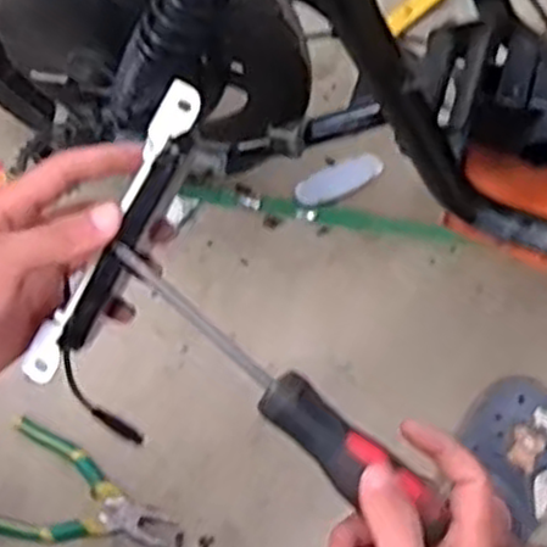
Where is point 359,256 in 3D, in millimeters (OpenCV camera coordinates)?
(98, -19, 992)

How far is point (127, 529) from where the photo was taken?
2.810ft

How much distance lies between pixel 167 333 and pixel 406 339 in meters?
0.261

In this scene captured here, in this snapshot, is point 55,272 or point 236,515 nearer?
point 55,272

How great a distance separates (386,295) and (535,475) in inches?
9.80

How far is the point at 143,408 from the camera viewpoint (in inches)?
35.82

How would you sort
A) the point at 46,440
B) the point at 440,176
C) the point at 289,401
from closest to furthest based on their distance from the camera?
the point at 289,401 < the point at 440,176 < the point at 46,440

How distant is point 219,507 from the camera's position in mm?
880

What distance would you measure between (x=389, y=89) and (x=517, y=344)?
1.558ft

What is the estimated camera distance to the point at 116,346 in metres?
0.903

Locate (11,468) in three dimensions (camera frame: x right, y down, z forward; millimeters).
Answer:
(-265, 197, 873)

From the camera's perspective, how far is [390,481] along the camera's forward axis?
0.392m

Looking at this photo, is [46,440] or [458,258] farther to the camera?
[458,258]

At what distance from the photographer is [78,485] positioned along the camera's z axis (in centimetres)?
88.7

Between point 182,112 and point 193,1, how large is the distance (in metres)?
0.227

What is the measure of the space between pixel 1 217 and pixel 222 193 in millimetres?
591

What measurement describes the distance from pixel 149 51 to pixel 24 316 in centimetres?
30.6

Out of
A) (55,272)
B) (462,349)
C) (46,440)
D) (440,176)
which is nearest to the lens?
(55,272)

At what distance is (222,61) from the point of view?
820 mm

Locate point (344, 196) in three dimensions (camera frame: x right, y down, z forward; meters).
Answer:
(0.081, -0.089, 1.011)

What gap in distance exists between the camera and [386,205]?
3.331 ft

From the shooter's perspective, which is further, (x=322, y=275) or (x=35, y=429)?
(x=322, y=275)

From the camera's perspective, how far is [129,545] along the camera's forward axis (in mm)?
863
